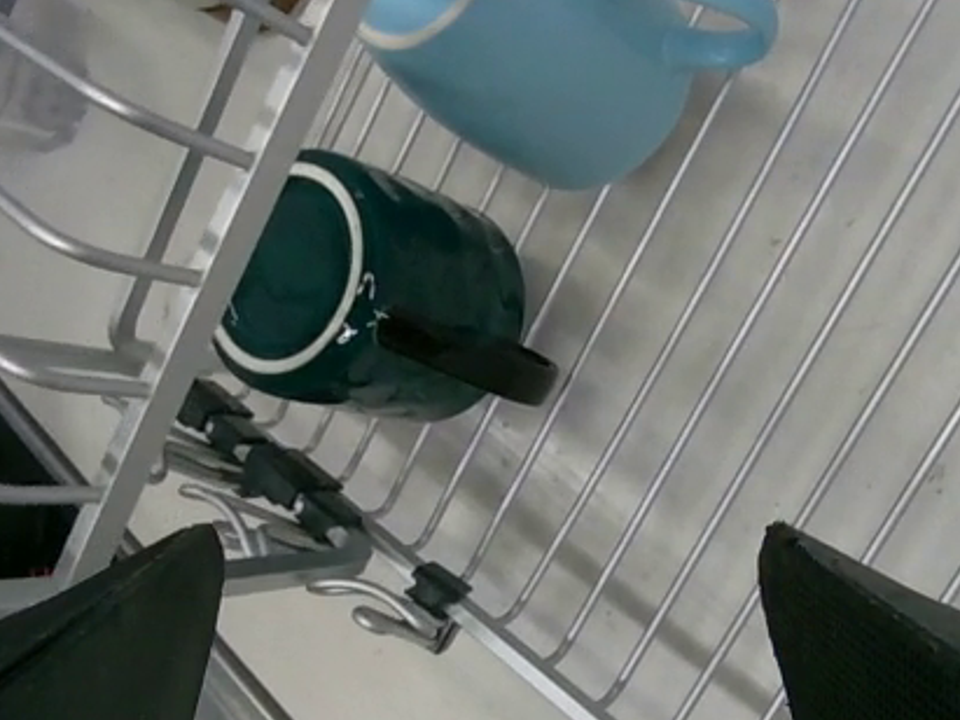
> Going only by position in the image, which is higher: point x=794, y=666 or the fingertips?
The fingertips are higher in the image.
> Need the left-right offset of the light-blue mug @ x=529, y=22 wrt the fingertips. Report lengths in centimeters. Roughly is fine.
Right by 1 centimeter.
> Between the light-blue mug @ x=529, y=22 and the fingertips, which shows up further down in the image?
In the image, the fingertips appear further down.
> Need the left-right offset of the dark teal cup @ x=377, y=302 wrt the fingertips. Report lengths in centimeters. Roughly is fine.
Left by 3 centimeters.
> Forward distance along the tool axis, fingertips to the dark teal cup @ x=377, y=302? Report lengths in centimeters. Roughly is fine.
12 centimeters.
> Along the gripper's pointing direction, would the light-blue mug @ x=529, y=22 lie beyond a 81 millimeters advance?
Yes.
